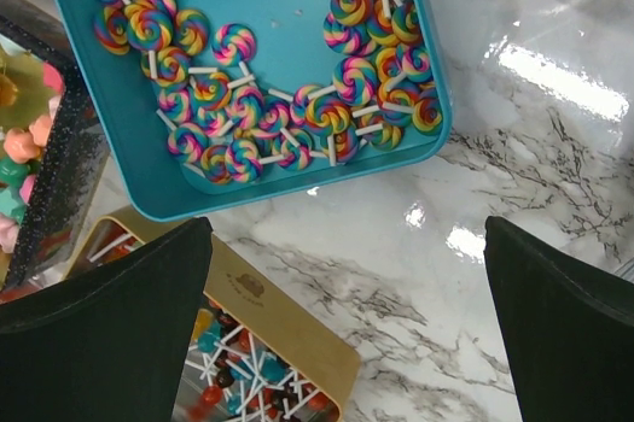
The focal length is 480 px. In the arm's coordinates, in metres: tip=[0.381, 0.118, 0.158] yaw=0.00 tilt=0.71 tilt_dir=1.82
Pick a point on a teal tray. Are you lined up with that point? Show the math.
Teal tray: pixel (292, 13)
Going straight down, the gripper lands at: (390, 174)
Gap right in the image ≈ -0.065 m
Gap up in the image ≈ 0.084 m
Image right, in the arm's axes = (cos(yaw), sin(yaw)) = (cos(0.00), sin(0.00)) = (1.000, 0.000)
Image up, in the arm's axes = (-sin(yaw), cos(yaw)) = (0.000, 1.000)
Move = gap right × image right + gap up × image up = -0.065 × (1.000, 0.000) + 0.084 × (0.000, 1.000) = (-0.065, 0.084) m
New position = tip + move = (0.381, 0.118) + (-0.065, 0.084) = (0.316, 0.202) m
Length of the move = √((-0.065)² + 0.084²) = 0.106 m
Lined up (within 0.02 m)? 0.106 ≥ 0.02, so no
